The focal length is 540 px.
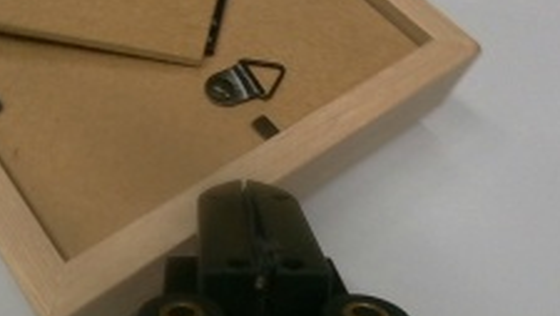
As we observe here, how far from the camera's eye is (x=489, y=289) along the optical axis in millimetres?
141

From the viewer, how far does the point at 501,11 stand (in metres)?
0.201

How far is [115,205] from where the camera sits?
9.2cm

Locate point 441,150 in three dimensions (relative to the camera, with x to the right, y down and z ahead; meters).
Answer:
(0.044, -0.002, 0.162)

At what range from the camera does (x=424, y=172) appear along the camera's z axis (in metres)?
0.157

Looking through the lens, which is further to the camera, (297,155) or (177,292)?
(297,155)

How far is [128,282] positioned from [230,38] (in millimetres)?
62

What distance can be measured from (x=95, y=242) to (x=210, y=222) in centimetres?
2.2

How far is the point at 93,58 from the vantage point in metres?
0.110

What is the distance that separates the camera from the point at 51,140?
0.095m

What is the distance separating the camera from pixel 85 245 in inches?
3.41

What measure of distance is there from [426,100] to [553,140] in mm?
56

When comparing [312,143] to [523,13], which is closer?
[312,143]

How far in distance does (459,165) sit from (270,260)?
0.100m

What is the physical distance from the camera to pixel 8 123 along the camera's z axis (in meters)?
0.095

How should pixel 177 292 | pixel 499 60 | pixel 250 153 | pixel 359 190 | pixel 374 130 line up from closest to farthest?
pixel 177 292 → pixel 250 153 → pixel 374 130 → pixel 359 190 → pixel 499 60

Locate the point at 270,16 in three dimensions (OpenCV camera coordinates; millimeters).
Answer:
(-3, -33, 130)

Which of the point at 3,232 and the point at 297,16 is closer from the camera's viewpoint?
the point at 3,232

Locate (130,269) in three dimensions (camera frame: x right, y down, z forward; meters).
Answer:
(-0.024, 0.018, 0.083)

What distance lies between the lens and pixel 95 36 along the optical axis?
110mm

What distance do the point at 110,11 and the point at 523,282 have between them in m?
0.119

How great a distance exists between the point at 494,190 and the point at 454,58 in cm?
4.7

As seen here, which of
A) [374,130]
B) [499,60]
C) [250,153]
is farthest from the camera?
[499,60]
